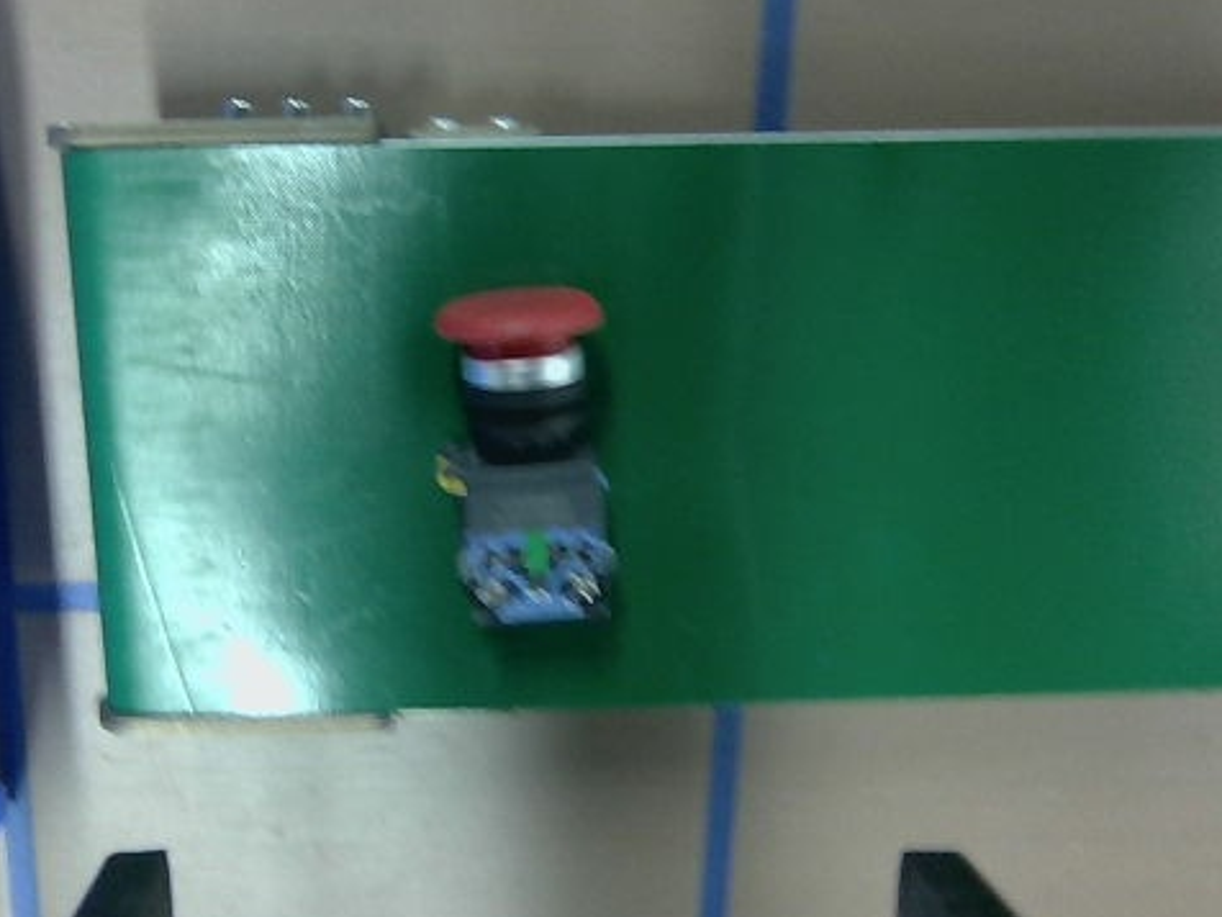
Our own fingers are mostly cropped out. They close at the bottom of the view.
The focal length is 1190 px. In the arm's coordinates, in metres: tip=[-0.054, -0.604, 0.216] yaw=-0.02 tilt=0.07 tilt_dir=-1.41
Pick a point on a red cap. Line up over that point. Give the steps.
Red cap: pixel (507, 324)
Going straight down, the gripper lands at: (499, 576)
Error right in the image ≈ 0.003 m
Error up in the image ≈ 0.064 m
Image right, in the arm's axes = (cos(yaw), sin(yaw)) = (cos(-0.02), sin(-0.02)) = (1.000, -0.020)
Image up, in the arm's axes = (-sin(yaw), cos(yaw)) = (0.020, 1.000)
Move = error right · image right + error up · image up = 0.003 · (1.000, -0.020) + 0.064 · (0.020, 1.000) = (0.004, 0.064) m
New position = tip + move = (-0.054, -0.604) + (0.004, 0.064) = (-0.050, -0.540) m
Length of the move = √(0.004² + 0.064²) = 0.064 m
Lined up before moving (within 0.02 m)? 0.064 ≥ 0.02, so no
